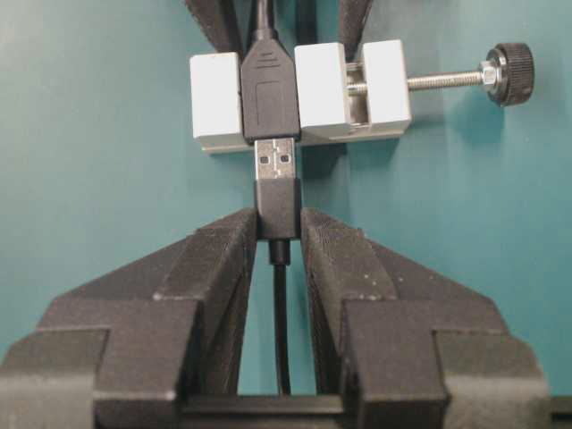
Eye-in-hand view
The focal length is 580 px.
Please tell me the depth of the surface at (x=158, y=130) as seen from the camera. [metres] -> About 0.152 m
If I'm looking through this camera, how far away is the surface at (x=95, y=72)? [metres] -> About 0.156 m
What's the depth of the surface at (x=125, y=154) in this frame? [metres] -> About 0.151 m
How far are the surface at (x=26, y=14) and the surface at (x=158, y=130) from each other? [metres] -> About 0.052 m
Find the distance between the surface at (x=145, y=72) and the camera. [metres] -> About 0.154 m
Can you measure the surface at (x=125, y=154) to the surface at (x=95, y=72)? [metres] -> About 0.025 m
How far is the surface at (x=26, y=14) from where the picture was taken? [metres] -> About 0.160 m
At what distance from the camera does the surface at (x=65, y=71) appear? [metres] -> About 0.157 m
